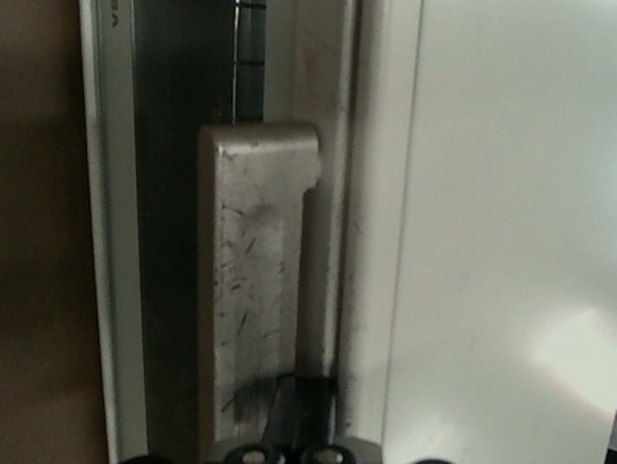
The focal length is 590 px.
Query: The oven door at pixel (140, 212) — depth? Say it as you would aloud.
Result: ten inches
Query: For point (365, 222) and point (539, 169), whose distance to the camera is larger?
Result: point (539, 169)
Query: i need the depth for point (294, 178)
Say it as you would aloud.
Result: six inches
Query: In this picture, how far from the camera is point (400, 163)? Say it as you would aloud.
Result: six inches
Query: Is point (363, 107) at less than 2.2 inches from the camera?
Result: no
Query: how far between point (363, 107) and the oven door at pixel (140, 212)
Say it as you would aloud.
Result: six inches
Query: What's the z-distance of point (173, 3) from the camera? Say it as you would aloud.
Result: eight inches
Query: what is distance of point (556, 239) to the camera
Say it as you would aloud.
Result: eight inches
